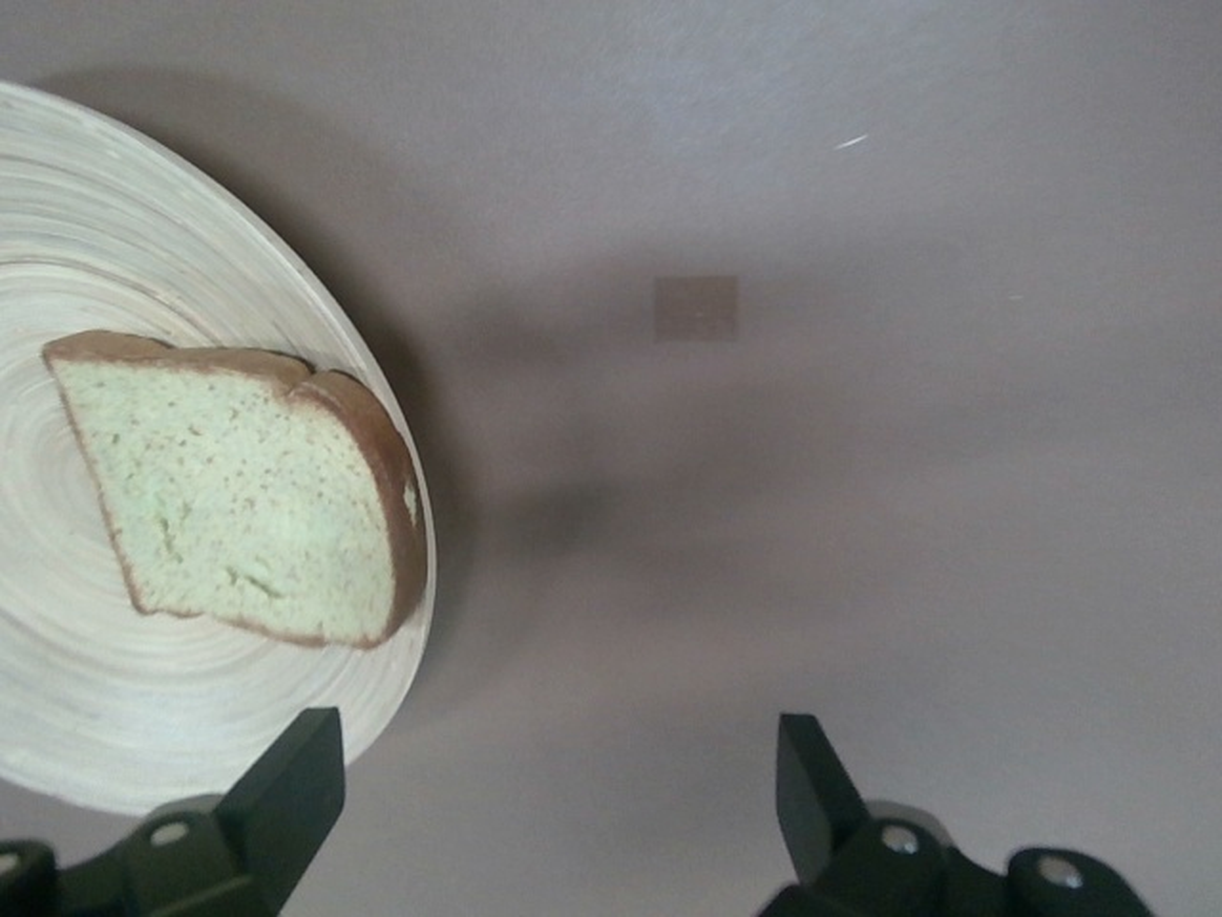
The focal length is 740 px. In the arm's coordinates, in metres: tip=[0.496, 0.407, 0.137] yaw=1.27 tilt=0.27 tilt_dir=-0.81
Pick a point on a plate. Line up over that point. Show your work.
Plate: at (128, 711)
Spot straight below the gripper: (630, 493)
Error right in the picture ≈ -0.241 m
Error up in the picture ≈ -0.115 m
Picture right, in the arm's axes = (cos(yaw), sin(yaw)) = (cos(1.27), sin(1.27)) = (0.296, 0.955)
Picture up, in the arm's axes = (-sin(yaw), cos(yaw)) = (-0.955, 0.296)
Move = error right · picture right + error up · picture up = -0.241 · (0.296, 0.955) + (-0.115) · (-0.955, 0.296) = (0.038, -0.264) m
Target = tip + move = (0.496, 0.407) + (0.038, -0.264) = (0.534, 0.143) m
Length of the move = √(0.038² + (-0.264)²) = 0.267 m
Lined up to begin with (within 0.02 m)? 0.267 ≥ 0.02, so no
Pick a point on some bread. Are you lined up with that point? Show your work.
Bread: at (252, 472)
Spot straight below the gripper: (630, 493)
Error right in the picture ≈ -0.127 m
Error up in the picture ≈ 0.024 m
Picture right, in the arm's axes = (cos(yaw), sin(yaw)) = (cos(1.27), sin(1.27)) = (0.296, 0.955)
Picture up, in the arm's axes = (-sin(yaw), cos(yaw)) = (-0.955, 0.296)
Move = error right · picture right + error up · picture up = -0.127 · (0.296, 0.955) + 0.024 · (-0.955, 0.296) = (-0.061, -0.114) m
Target = tip + move = (0.496, 0.407) + (-0.061, -0.114) = (0.435, 0.293) m
Length of the move = √((-0.061)² + (-0.114)²) = 0.129 m
Lined up (within 0.02 m)? 0.129 ≥ 0.02, so no
